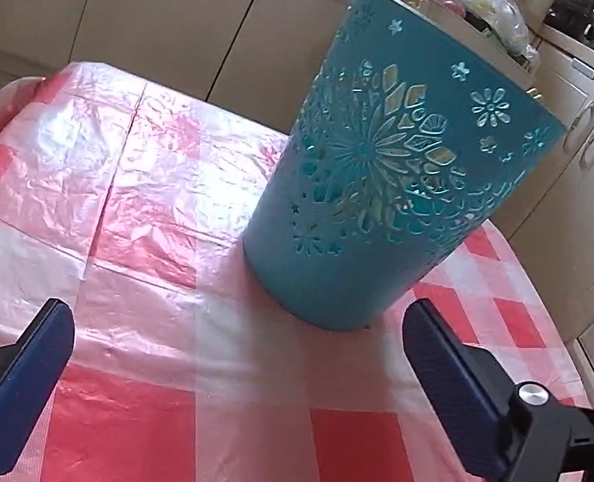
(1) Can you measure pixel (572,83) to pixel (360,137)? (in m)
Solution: 1.027
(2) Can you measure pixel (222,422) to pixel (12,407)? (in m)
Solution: 0.103
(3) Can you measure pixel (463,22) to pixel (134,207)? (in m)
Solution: 0.741
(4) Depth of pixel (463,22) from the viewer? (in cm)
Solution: 69.7
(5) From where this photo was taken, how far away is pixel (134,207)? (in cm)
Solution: 22.1
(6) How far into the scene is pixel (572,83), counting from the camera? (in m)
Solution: 0.868
